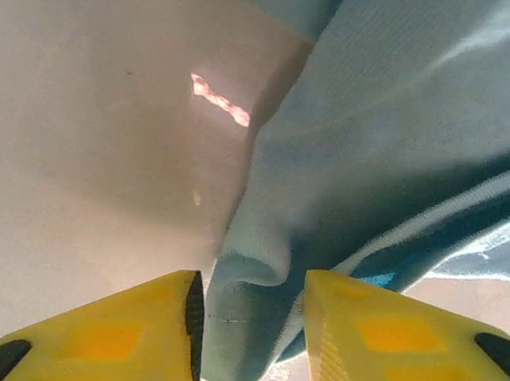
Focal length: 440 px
In the image from the wrist camera, what shift lines the gripper up on the t-shirt @ <423, 85>? Report lengths in inches. -> Right by 1.2 in, up by 1.8 in
